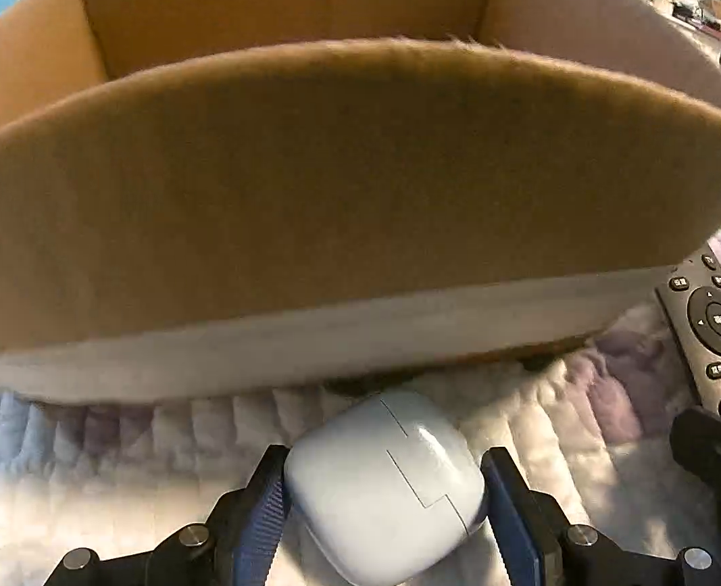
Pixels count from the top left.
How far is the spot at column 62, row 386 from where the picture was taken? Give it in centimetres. The depth is 9.2 centimetres.
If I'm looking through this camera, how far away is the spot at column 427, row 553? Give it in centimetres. Close to 8.7 centimetres.
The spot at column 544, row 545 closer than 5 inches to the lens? Yes.
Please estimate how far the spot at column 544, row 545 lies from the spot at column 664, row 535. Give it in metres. Looks like 0.067 metres.
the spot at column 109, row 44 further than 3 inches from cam Yes.
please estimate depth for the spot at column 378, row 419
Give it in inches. The camera is 4.1 inches from the spot at column 378, row 419.
